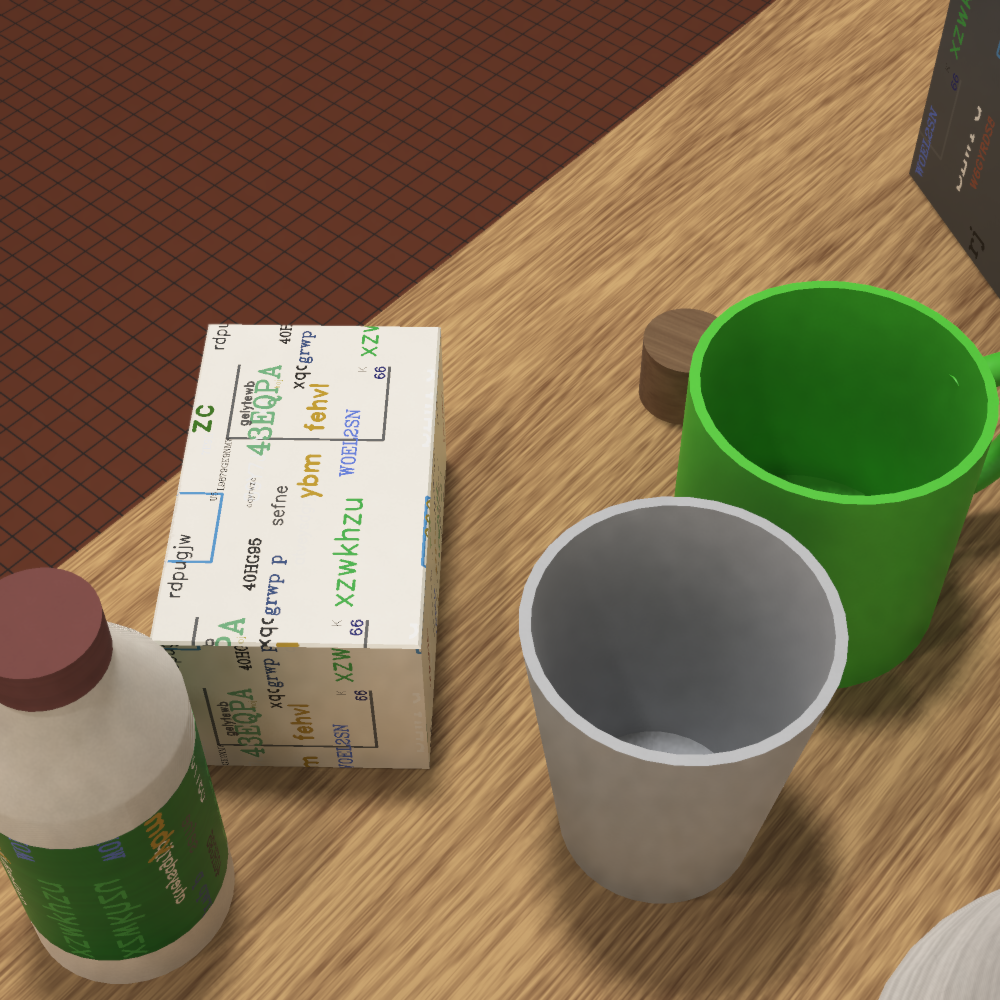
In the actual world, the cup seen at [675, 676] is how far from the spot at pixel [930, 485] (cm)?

9.0 centimeters

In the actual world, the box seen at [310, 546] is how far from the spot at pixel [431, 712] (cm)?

6.9 centimeters

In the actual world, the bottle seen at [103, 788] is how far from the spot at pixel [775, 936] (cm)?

19.0 centimeters

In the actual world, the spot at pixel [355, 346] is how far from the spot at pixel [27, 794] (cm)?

18.6 centimeters

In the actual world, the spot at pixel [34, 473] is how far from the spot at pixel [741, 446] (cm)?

119.9 centimeters

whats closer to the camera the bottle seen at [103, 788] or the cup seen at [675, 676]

the bottle

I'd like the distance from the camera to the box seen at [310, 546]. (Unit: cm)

46.1 centimeters

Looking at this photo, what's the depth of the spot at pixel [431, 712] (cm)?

49.5 centimeters

